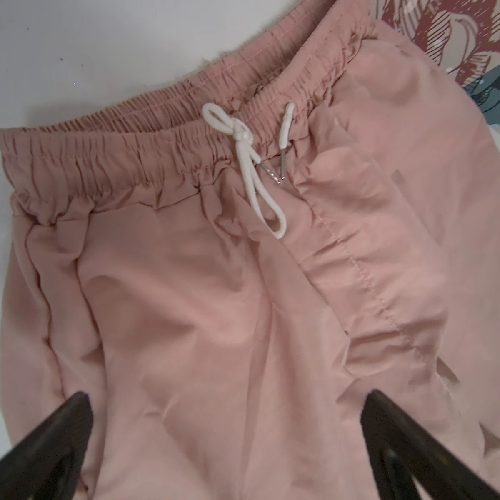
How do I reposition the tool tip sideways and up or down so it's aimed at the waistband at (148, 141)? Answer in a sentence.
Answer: Go 0.047 meters to the left and 0.062 meters up.
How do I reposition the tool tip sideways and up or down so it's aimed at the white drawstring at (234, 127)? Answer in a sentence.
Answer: Go 0.008 meters to the right and 0.068 meters up.
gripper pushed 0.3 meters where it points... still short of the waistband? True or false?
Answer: false
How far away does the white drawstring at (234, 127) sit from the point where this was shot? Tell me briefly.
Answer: Roughly 0.193 meters from the viewpoint.
